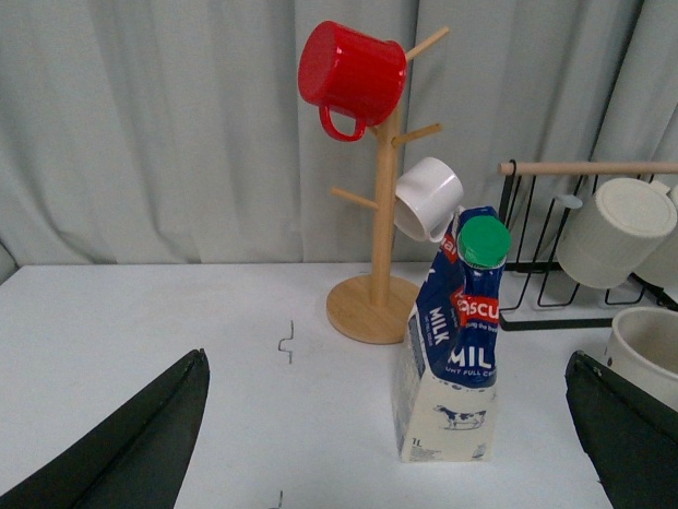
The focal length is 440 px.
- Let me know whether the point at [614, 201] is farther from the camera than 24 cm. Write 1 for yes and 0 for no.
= 1
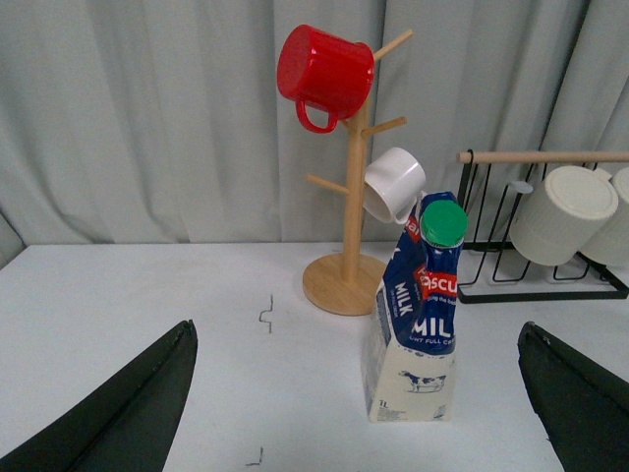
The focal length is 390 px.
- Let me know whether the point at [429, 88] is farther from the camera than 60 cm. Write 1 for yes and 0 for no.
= 0
